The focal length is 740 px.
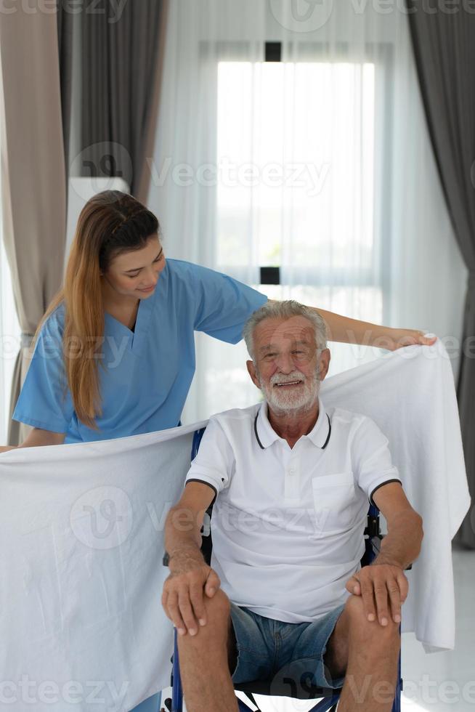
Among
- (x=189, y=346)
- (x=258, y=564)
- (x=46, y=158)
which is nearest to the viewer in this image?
(x=258, y=564)

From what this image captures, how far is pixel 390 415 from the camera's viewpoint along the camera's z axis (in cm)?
206

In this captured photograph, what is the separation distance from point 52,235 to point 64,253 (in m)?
0.11

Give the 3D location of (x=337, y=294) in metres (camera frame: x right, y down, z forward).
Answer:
(0.52, -0.32, 3.87)

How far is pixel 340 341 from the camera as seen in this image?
213 centimetres

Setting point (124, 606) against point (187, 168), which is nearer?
point (124, 606)

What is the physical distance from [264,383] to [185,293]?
15.5 inches

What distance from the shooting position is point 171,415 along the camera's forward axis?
2.10 meters

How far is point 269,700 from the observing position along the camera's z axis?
241cm

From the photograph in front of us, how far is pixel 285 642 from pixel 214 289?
3.21 ft

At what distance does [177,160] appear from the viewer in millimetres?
3766

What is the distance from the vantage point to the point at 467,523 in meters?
3.88

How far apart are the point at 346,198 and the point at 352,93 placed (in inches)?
20.7

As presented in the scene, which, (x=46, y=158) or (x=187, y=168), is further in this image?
(x=187, y=168)

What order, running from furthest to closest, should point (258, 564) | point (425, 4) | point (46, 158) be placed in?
point (425, 4)
point (46, 158)
point (258, 564)

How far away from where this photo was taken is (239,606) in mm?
1770

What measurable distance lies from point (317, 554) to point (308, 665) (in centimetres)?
25

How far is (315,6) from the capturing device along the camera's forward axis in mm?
3770

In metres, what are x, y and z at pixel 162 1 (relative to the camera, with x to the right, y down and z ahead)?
(-0.37, -1.74, 3.66)

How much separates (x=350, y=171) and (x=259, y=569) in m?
2.56

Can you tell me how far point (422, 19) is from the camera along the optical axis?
3.74 m

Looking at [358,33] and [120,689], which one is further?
[358,33]

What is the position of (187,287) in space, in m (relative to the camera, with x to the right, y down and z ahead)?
(-0.14, -0.19, 2.11)
